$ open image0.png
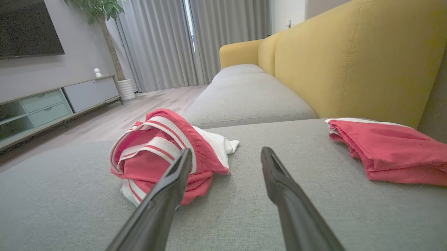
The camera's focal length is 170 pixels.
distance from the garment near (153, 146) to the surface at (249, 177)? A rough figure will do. Close to 147 mm.
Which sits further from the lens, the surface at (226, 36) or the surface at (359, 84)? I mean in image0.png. The surface at (226, 36) is farther.
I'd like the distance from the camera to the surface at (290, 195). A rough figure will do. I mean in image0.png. 73 mm, roughly.
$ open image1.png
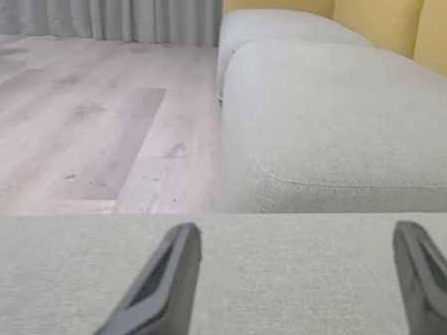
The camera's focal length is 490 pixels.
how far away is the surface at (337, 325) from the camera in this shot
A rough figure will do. Maybe 258 mm.
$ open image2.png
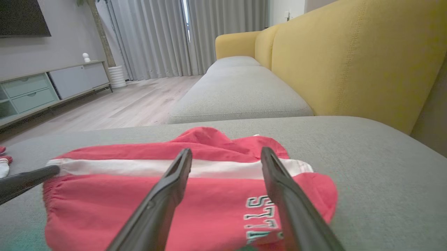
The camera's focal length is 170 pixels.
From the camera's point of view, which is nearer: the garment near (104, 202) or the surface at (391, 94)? The garment near (104, 202).
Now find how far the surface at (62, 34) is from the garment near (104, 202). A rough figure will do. Around 3322 mm, point to point.
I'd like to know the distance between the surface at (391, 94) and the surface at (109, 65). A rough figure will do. Roughly 3623 mm.
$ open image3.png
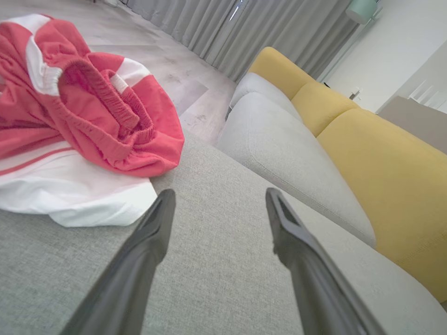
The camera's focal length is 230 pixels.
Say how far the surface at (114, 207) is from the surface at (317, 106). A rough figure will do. About 2026 mm, straight-line.
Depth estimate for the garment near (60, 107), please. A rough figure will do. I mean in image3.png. I'd estimate 163 mm.
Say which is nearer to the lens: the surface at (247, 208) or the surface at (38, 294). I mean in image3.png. The nearer one is the surface at (38, 294).
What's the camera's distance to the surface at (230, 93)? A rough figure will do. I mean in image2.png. It's roughly 722 mm from the lens.
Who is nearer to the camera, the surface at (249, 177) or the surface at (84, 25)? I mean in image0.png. The surface at (249, 177), by the look of it.
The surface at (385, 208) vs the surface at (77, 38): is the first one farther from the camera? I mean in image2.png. No.
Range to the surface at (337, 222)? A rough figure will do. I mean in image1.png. Roughly 396 mm from the viewpoint.
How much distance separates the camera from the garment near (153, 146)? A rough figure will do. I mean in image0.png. I'd say 205 mm.
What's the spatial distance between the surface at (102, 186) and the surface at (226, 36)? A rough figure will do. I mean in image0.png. roughly 3639 mm
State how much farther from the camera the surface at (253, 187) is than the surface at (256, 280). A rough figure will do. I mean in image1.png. Around 303 mm deeper.
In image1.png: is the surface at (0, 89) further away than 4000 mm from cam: No.
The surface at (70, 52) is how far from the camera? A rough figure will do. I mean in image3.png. Estimated at 192 mm.
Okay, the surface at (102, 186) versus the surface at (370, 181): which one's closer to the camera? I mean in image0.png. Looks like the surface at (370, 181).
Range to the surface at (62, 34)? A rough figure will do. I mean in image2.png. Close to 2252 mm.
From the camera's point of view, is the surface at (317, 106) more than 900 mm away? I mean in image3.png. Yes.
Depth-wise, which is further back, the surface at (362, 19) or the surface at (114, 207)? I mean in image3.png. The surface at (362, 19) is the farther one.
